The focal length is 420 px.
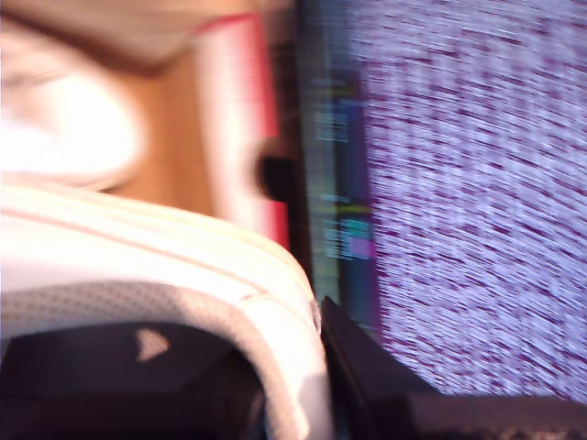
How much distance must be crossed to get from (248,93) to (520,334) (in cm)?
21.5

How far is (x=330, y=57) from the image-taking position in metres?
0.282

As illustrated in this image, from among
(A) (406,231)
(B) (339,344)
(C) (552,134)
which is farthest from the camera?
(A) (406,231)

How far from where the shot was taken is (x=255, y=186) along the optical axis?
0.906 feet

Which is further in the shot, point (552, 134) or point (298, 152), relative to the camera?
point (298, 152)

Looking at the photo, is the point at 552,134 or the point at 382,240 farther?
the point at 382,240

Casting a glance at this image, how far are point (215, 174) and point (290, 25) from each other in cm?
12.1

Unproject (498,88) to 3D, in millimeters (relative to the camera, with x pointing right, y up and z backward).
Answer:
(108, 72, -228)

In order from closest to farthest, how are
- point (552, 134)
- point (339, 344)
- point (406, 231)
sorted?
point (339, 344), point (552, 134), point (406, 231)

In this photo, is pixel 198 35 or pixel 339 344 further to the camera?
pixel 198 35

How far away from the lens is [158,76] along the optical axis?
0.311 m

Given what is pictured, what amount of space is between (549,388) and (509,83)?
0.163 metres

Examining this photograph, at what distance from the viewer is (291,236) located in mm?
298

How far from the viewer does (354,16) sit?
0.273m

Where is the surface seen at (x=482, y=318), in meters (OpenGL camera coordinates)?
(0.103, -0.055, -0.235)

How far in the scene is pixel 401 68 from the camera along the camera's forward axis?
0.257 metres

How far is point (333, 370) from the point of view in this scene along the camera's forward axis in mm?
103

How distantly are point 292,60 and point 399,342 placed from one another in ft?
0.672

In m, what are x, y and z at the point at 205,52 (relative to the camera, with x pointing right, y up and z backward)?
(-0.062, 0.111, -0.278)

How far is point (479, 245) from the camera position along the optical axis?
0.235 m

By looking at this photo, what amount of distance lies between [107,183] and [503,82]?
9.85 inches

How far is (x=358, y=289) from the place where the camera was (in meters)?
0.272

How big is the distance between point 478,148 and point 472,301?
0.086 metres
